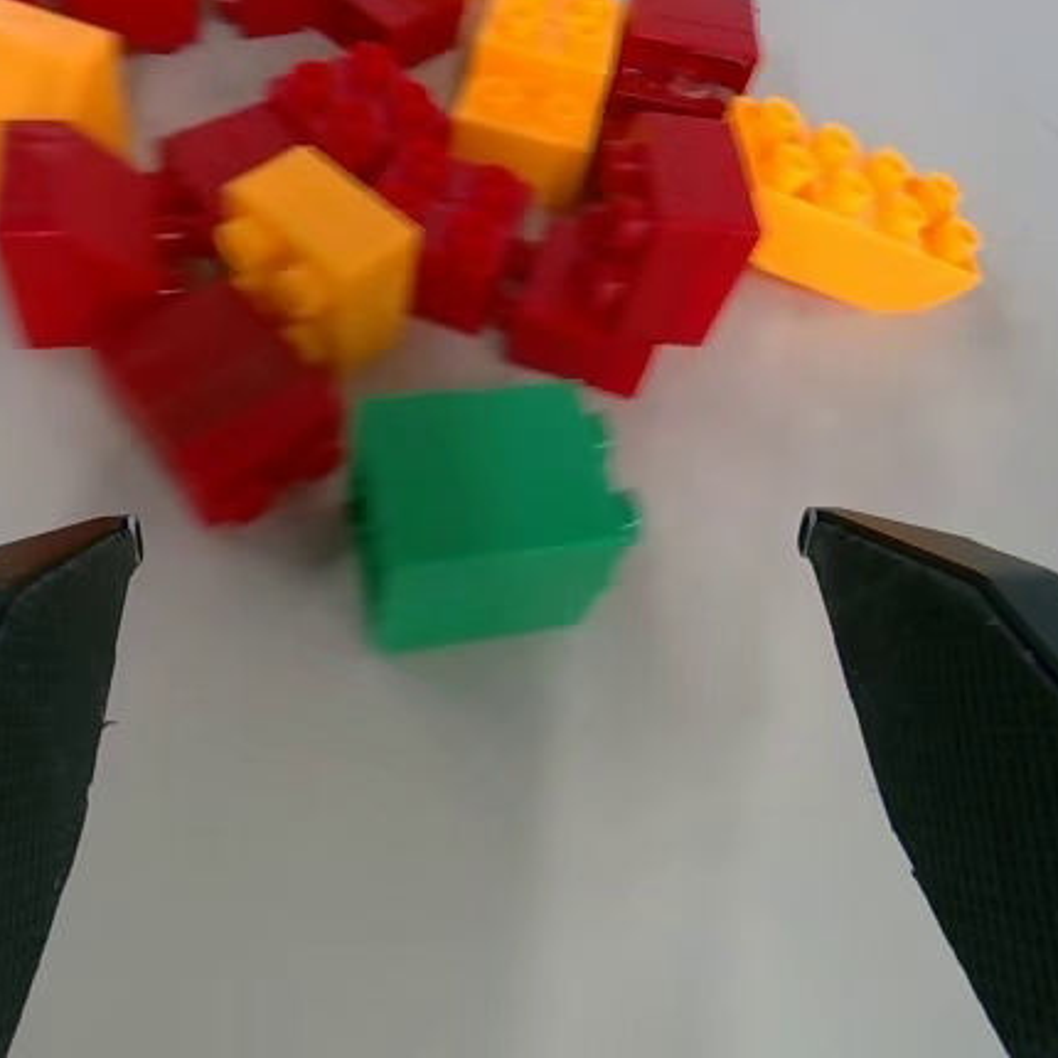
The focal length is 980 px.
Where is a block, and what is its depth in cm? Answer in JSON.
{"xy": [485, 510], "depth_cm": 14.3}
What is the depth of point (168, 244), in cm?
18.9
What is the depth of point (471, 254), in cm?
18.7
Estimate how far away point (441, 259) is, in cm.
18.7
